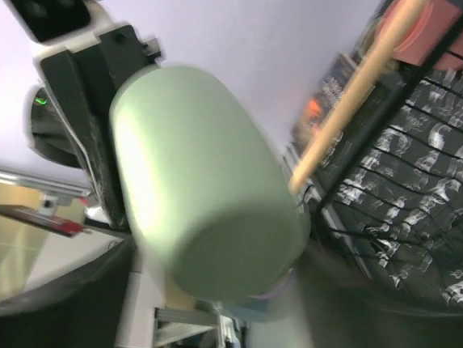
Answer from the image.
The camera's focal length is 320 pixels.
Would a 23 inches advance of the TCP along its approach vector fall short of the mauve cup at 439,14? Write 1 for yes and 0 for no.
0

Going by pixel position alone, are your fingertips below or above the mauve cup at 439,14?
below

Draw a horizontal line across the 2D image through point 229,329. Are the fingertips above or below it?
above

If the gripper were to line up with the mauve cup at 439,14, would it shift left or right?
right

